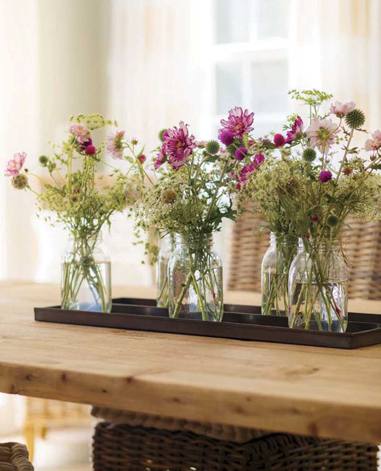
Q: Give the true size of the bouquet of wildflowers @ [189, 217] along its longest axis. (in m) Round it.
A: 0.3
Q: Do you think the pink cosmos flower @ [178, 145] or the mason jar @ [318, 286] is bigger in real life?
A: mason jar
